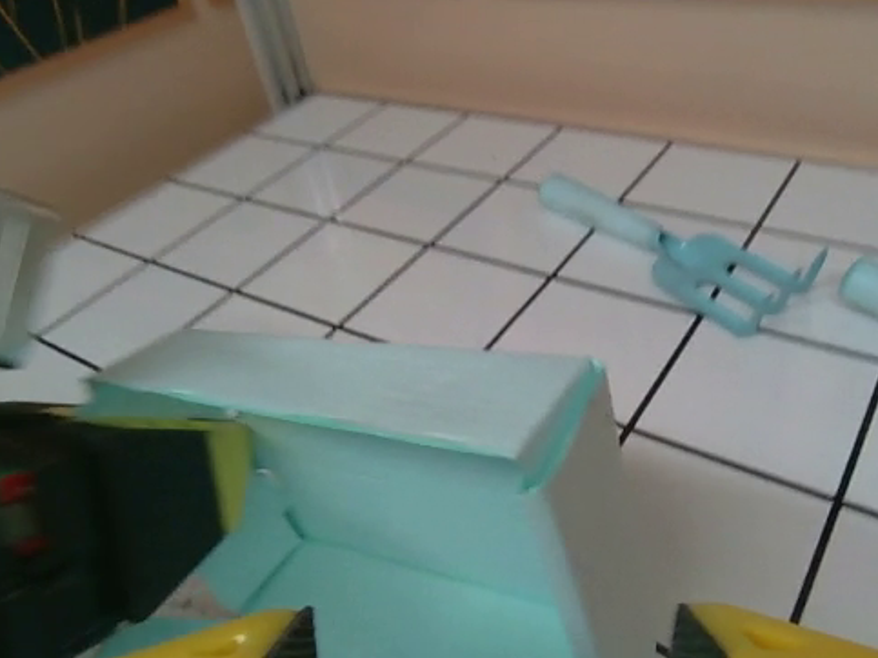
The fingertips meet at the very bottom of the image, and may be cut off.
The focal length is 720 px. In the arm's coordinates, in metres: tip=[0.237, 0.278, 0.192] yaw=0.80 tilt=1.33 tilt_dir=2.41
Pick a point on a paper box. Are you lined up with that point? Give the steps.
Paper box: pixel (435, 498)
Going straight down, the gripper lands: below the picture
Error right in the picture ≈ -0.030 m
Error up in the picture ≈ 0.105 m
Picture right, in the arm's axes = (cos(yaw), sin(yaw)) = (cos(0.80), sin(0.80)) = (0.697, 0.717)
Picture up, in the arm's axes = (-sin(yaw), cos(yaw)) = (-0.717, 0.697)
Move = error right × picture right + error up × picture up = -0.030 × (0.697, 0.717) + 0.105 × (-0.717, 0.697) = (-0.096, 0.052) m
New position = tip + move = (0.237, 0.278) + (-0.096, 0.052) = (0.141, 0.330) m
Distance to move = √((-0.096)² + 0.052²) = 0.109 m
Lined up (within 0.02 m)? 0.109 ≥ 0.02, so no
